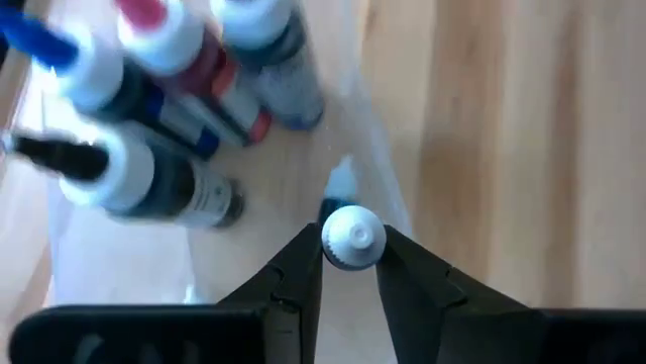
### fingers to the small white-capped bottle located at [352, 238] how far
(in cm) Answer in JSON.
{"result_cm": 2.5}

